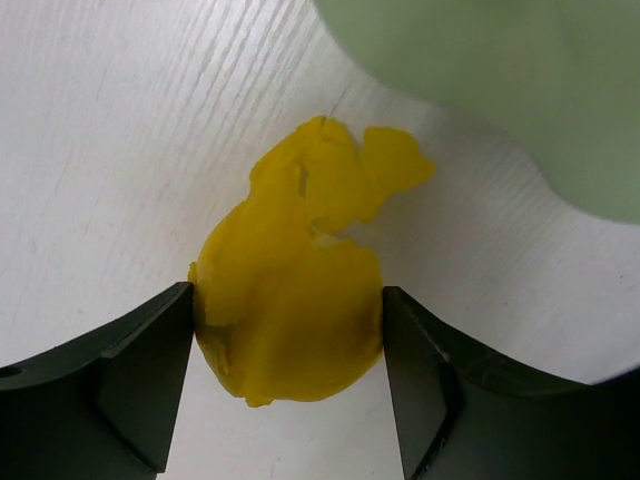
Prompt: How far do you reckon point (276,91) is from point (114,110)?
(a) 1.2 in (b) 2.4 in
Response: (b)

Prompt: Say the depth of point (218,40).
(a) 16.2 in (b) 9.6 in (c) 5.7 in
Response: (c)

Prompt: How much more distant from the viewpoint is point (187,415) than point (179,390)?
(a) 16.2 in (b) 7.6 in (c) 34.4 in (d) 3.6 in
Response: (d)

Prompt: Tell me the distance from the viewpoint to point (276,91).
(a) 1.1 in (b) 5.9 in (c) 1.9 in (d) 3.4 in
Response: (b)

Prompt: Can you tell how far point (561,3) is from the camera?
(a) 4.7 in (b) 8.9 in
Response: (a)

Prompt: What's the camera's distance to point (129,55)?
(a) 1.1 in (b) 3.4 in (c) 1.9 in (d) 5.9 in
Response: (d)

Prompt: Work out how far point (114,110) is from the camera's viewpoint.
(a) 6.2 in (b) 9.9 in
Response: (a)

